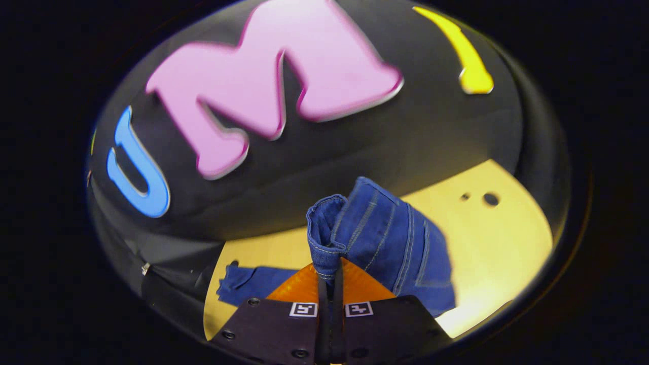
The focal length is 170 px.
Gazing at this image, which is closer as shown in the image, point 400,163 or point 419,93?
point 419,93

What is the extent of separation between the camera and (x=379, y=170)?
33.2 cm

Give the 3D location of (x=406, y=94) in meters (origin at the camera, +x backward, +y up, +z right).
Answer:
(-0.194, 0.167, 0.129)

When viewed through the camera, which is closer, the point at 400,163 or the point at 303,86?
the point at 303,86

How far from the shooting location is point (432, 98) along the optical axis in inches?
7.76

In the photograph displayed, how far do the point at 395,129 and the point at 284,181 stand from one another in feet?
0.799

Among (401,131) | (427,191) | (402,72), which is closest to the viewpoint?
(402,72)

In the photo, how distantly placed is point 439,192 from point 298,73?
518 mm

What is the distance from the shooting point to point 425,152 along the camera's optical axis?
30.1 centimetres

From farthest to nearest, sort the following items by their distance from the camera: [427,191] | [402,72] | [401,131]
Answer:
1. [427,191]
2. [401,131]
3. [402,72]

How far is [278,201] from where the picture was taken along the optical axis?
14.87 inches

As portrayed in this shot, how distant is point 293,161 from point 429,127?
0.274m

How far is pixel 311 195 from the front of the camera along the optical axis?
1.225ft

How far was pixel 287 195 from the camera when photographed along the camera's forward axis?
364mm

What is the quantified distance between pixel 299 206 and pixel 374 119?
28.8cm

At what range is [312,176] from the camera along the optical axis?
0.323 meters

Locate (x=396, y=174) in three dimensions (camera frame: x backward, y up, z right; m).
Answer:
(-0.351, 0.031, 0.166)

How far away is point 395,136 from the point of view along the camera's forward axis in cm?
26.3

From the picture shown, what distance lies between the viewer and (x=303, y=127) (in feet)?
0.769

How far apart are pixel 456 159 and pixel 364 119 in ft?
1.035

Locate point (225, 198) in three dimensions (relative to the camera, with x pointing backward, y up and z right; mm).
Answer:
(-346, -34, -248)

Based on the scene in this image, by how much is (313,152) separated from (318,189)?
0.379 ft

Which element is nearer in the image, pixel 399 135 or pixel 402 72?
pixel 402 72
